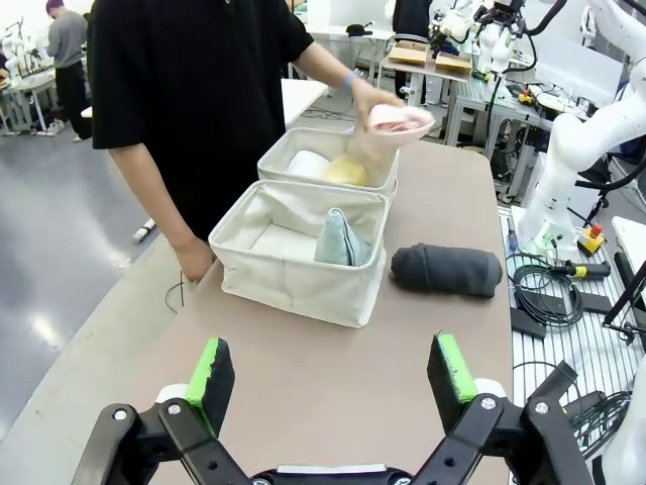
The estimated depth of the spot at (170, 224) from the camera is 0.75 m.
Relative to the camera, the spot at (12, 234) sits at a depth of 2.13 m.
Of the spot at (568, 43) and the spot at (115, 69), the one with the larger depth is the spot at (568, 43).
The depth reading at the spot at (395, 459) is 0.44 m.
